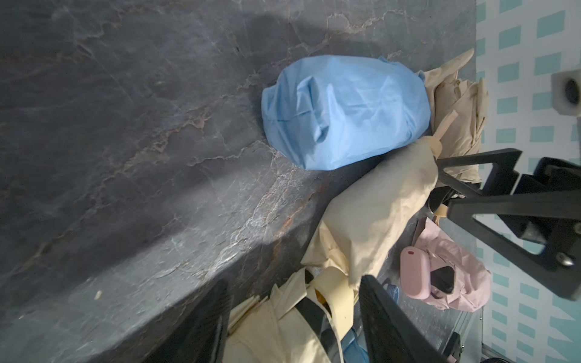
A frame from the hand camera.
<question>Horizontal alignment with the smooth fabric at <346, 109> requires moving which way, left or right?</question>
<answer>right</answer>
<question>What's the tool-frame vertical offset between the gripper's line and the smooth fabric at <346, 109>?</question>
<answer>up: 6.9 cm</answer>
